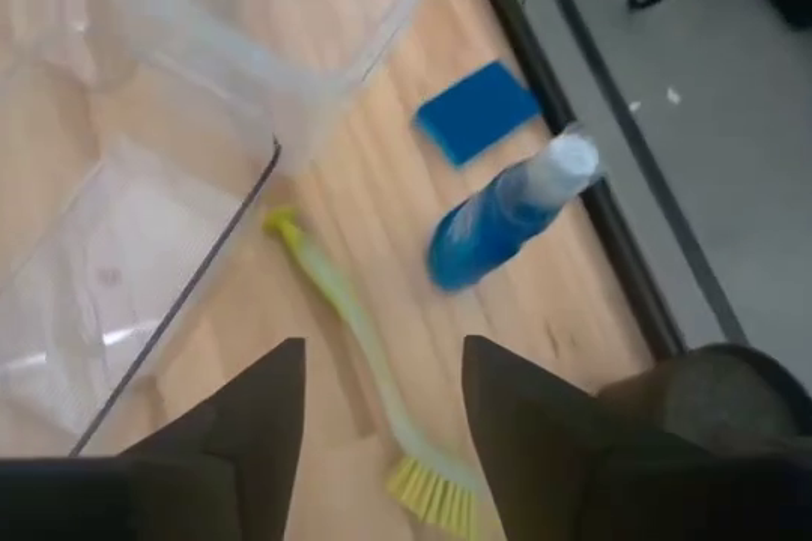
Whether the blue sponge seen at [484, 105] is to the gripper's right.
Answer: yes
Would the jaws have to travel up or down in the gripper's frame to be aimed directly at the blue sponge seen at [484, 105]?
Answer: In gripper coordinates, pointing straight at the blue sponge seen at [484, 105] requires the gripper to move up.
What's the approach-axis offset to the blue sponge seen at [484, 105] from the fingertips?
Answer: Along the tool axis, the blue sponge seen at [484, 105] sits beyond the tool tip by 0.365 m.
